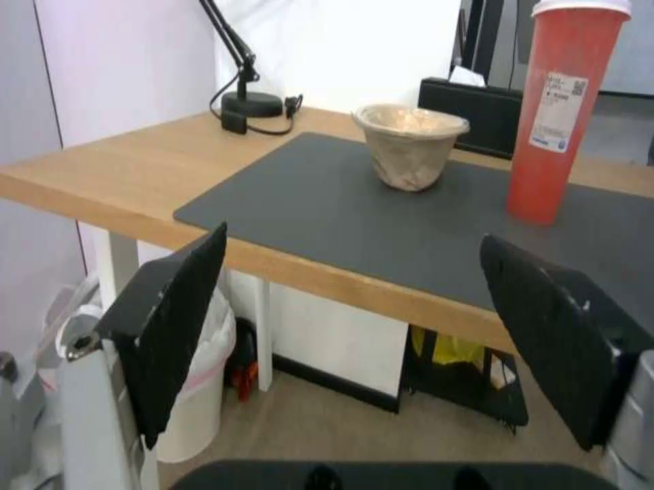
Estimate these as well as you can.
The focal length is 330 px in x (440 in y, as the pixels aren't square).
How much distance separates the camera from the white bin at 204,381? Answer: The camera is 0.890 m from the white bin at 204,381.
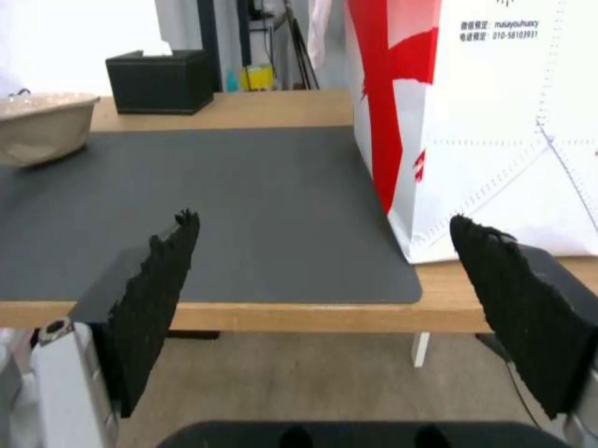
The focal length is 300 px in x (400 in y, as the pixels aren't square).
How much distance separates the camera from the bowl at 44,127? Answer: The camera is 0.454 m from the bowl at 44,127.
